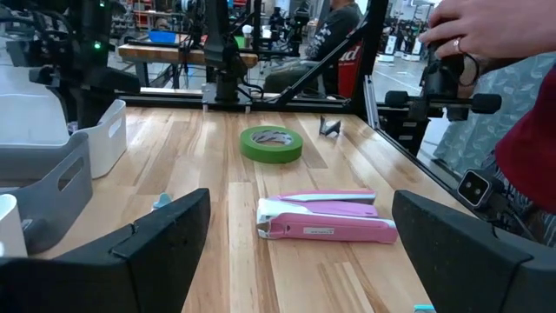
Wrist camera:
fingertip approach distance the stapler at (x=326, y=218): 19 cm
gripper-frame vertical shift to the stapler at (x=326, y=218): 12 cm down
the stapler at (x=326, y=218) sideways distance from gripper: 4 cm to the right
